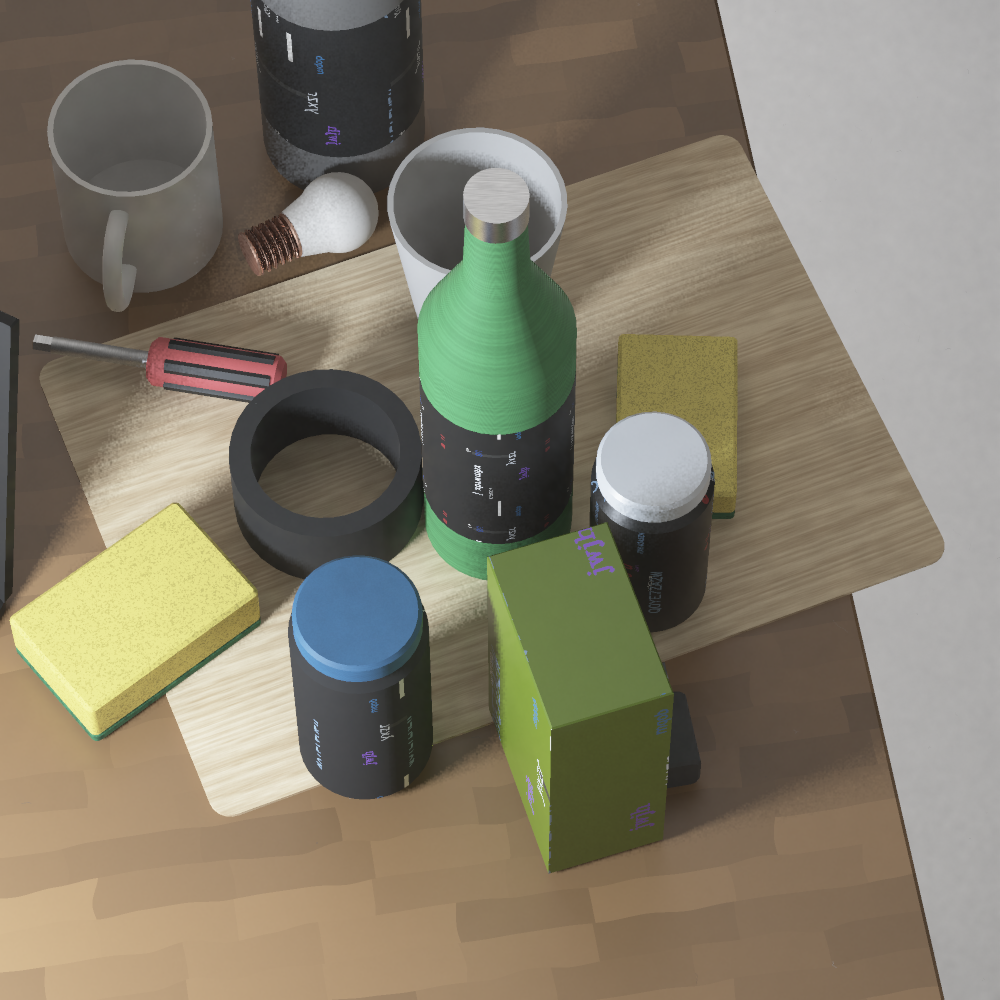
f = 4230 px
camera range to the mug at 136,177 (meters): 2.27
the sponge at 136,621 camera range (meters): 2.11
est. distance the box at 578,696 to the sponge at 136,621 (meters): 0.27
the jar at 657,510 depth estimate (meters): 2.03
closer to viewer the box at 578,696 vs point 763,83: box at 578,696
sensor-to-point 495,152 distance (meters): 2.17
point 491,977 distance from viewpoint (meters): 2.05
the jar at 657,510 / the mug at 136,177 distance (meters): 0.41
